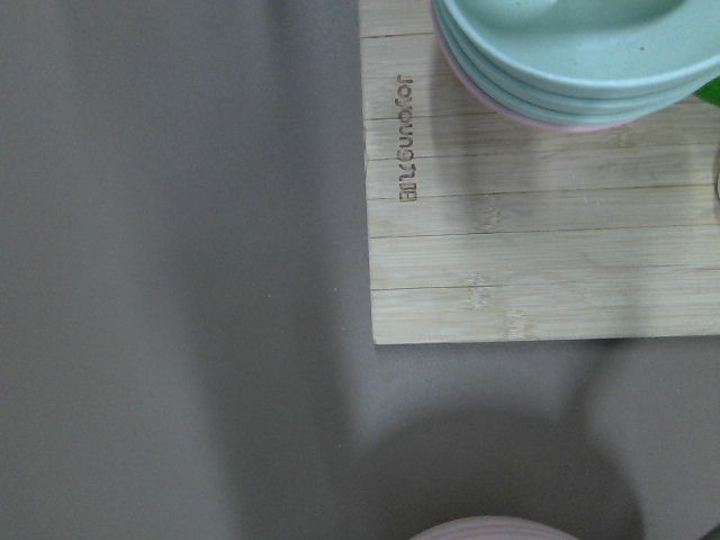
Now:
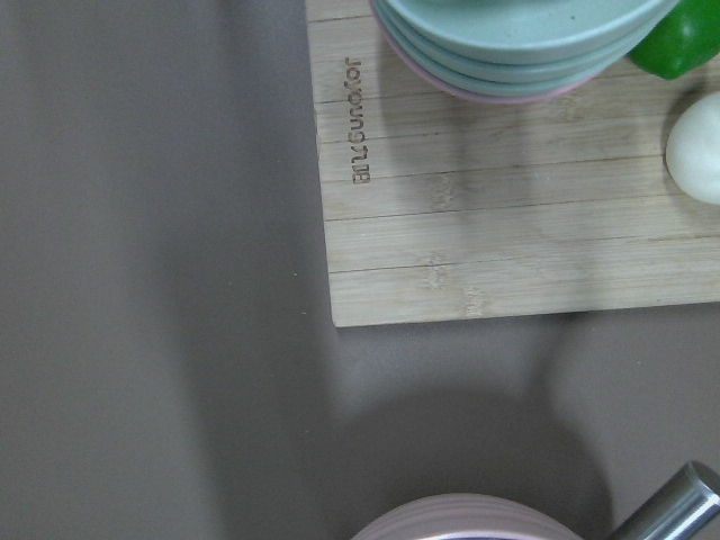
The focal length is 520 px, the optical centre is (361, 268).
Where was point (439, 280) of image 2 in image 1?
[482, 302]
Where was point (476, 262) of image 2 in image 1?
[520, 285]
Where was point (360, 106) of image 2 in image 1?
[410, 124]
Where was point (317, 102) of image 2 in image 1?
[367, 119]
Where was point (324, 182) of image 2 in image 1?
[370, 199]
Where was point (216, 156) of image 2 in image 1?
[260, 168]
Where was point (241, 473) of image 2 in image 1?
[271, 486]
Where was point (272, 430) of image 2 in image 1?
[305, 444]
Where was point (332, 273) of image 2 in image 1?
[374, 291]
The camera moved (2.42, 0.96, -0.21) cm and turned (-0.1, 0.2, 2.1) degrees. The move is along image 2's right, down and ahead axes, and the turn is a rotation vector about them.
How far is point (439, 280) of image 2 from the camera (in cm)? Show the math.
In image 1: (482, 302)
Lens distortion: small
Without the rotation = (482, 302) rotated by (0.1, -0.2, -2.1) degrees = (481, 297)
Shift in x = 481 - 439 = 42 px
Pixels from centre = 481 - 361 = 120 px
Depth = (focal length · move right - pixels from centre · move ahead) / shift = (520 · 2.42 - 120 · (-0.21)) / 42 = (1258.4 - (-25.2)) / 42 = 1283.6 / 42 = 30.6 cm
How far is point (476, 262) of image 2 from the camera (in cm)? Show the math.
In image 1: (520, 285)
Lens distortion: small
Without the rotation = (520, 285) rotated by (0.1, -0.2, -2.1) degrees = (519, 278)
Shift in x = 519 - 476 = 43 px
Pixels from centre = 519 - 361 = 158 px
Depth = (focal length · move right - pixels from centre · move ahead) / shift = (520 · 2.42 - 158 · (-0.21)) / 43 = (1258.4 - (-33.18)) / 43 = 1291.58 / 43 = 30.0 cm
